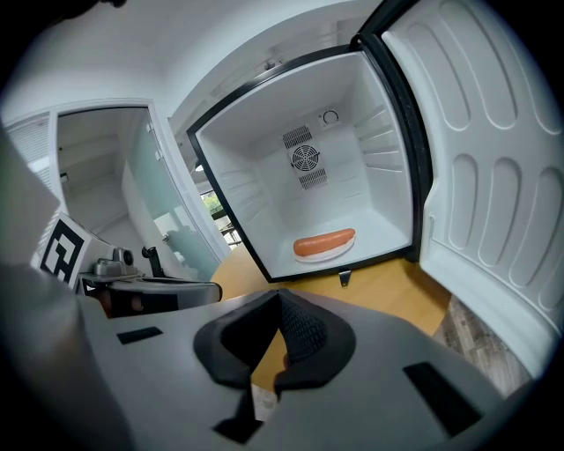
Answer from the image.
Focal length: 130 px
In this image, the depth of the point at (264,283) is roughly 16.6 inches.
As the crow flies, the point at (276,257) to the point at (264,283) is 4.1 inches.
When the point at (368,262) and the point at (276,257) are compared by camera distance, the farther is the point at (276,257).
